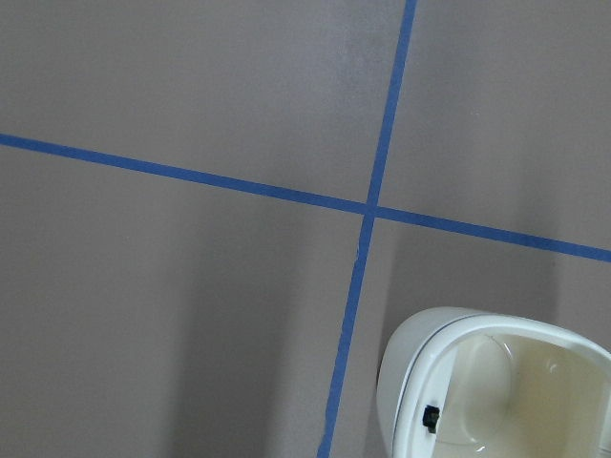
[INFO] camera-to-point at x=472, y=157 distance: 395 mm.
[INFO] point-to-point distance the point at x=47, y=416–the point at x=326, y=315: 261 mm.
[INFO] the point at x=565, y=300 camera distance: 380 mm.
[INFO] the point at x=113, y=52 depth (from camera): 417 mm.
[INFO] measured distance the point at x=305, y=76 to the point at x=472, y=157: 168 mm.
